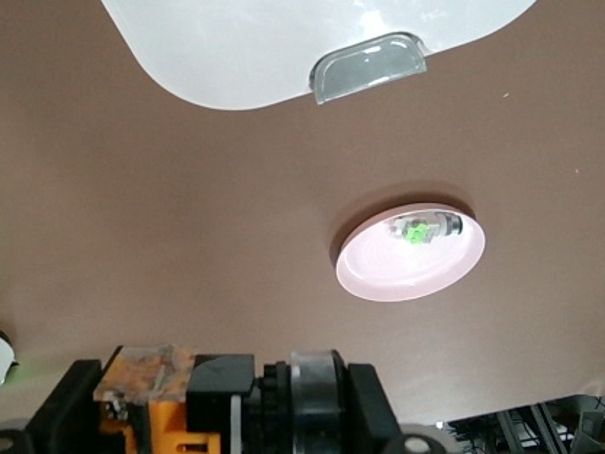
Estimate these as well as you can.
<question>Is the gap between the camera and the spot at pixel (227, 218) smaller than 0.3 m?</question>
<answer>no</answer>
<question>For this image, determine the depth of the spot at pixel (100, 139). Measure in meters. Round it. Leave out the unit.</question>
<answer>0.52</answer>
<question>Please estimate how far the spot at pixel (100, 139) lies from the spot at pixel (422, 113). Measure in meters. Round it. Leave out the unit.</question>
<answer>0.31</answer>
<question>Which one is closer to the lens, the spot at pixel (373, 52) or the spot at pixel (383, 276), in this image?</question>
<answer>spot at pixel (373, 52)</answer>
<question>Give me the range from the camera to the spot at pixel (495, 366). Measure in meters. Round it. Leave out the unit.</question>
<answer>1.04</answer>
<question>Say the depth of the spot at pixel (373, 64). Measure in meters. Round it. Leave out the unit.</question>
<answer>0.31</answer>
